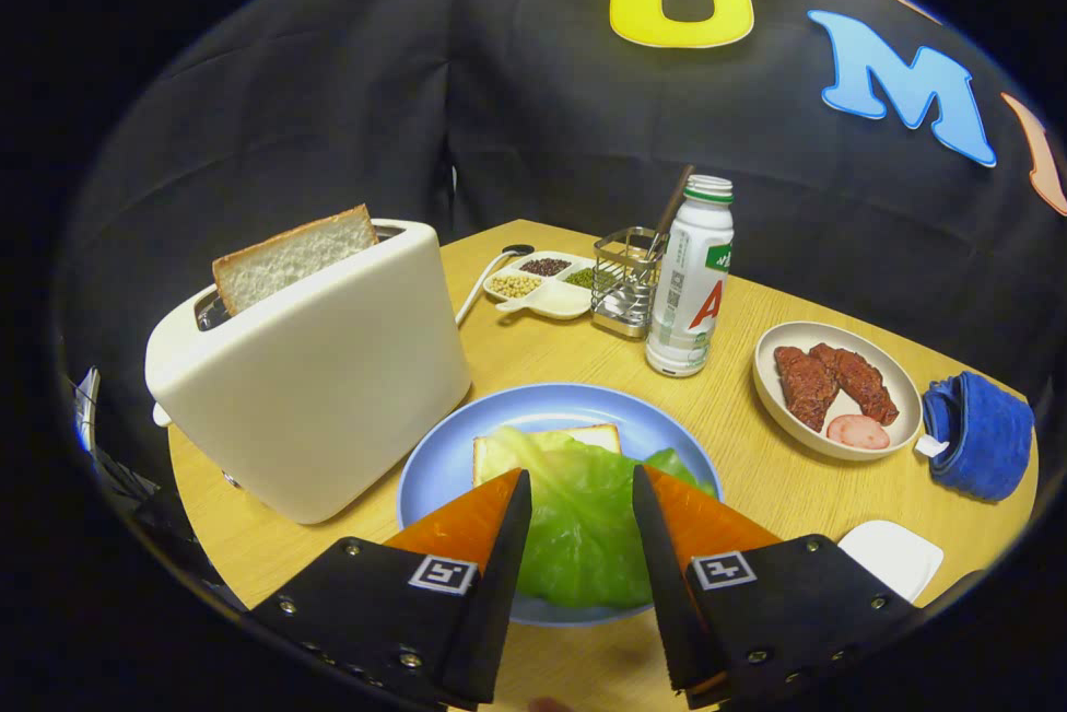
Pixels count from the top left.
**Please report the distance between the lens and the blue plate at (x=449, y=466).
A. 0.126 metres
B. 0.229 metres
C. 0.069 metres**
B

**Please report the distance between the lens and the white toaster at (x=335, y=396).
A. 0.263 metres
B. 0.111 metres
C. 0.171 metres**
C

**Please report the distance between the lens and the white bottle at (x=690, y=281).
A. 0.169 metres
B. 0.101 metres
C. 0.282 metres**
C

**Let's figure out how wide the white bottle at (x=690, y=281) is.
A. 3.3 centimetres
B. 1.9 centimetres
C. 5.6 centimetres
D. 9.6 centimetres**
C

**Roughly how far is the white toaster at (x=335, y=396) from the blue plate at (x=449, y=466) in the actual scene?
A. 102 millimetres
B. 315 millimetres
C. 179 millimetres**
A

